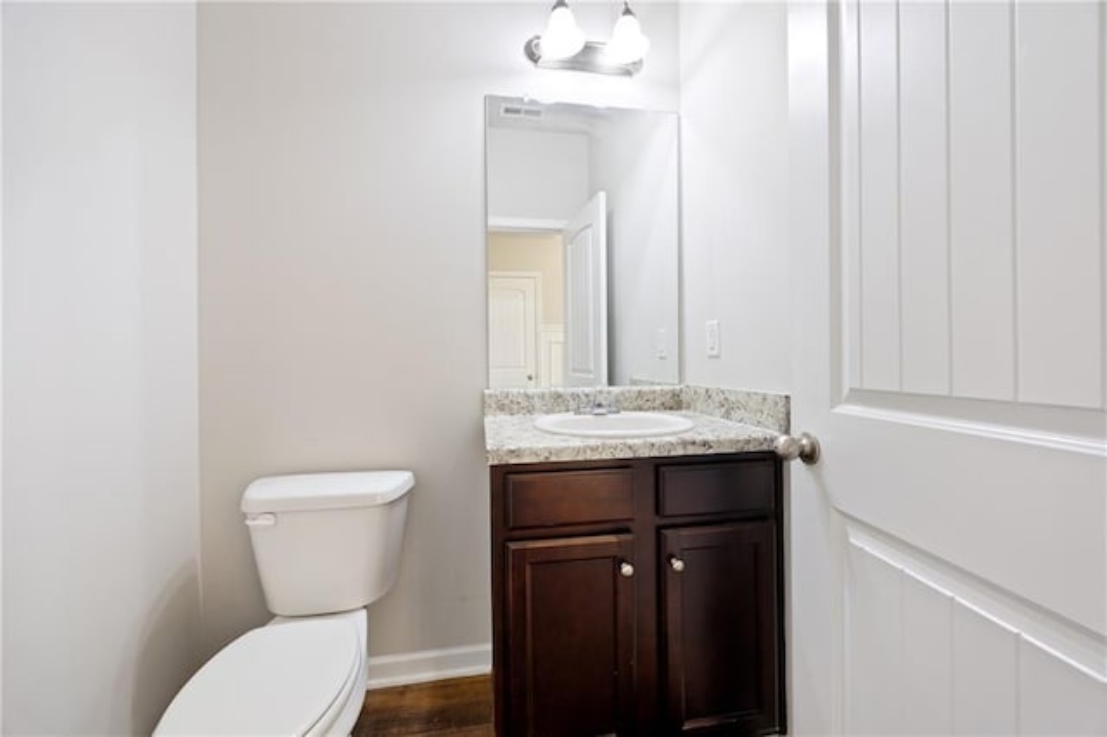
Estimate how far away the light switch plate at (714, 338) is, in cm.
163.0
